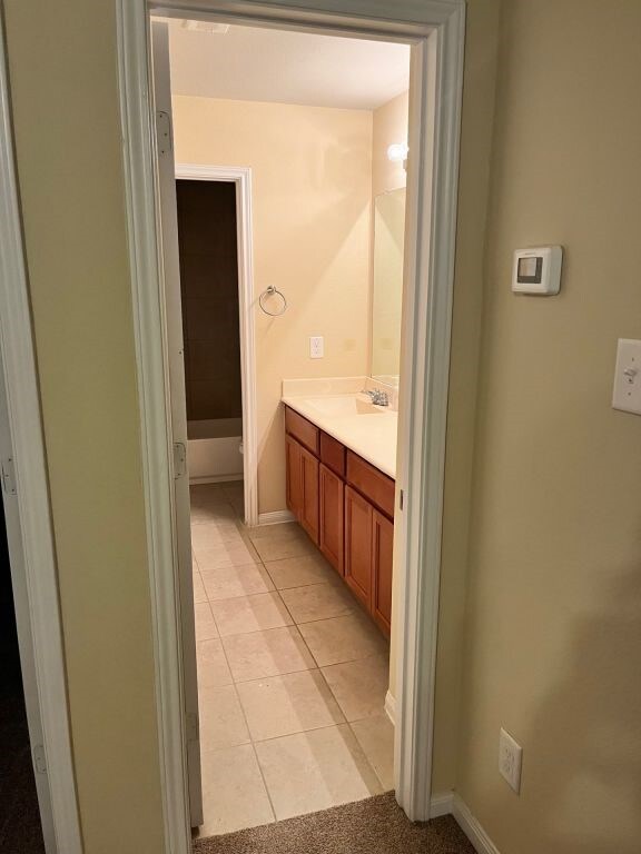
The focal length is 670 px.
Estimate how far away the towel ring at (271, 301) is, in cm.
380.3
